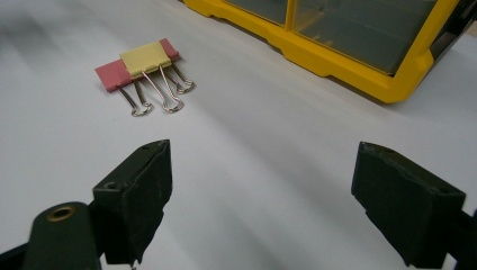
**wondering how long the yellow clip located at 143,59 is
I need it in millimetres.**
about 41 mm

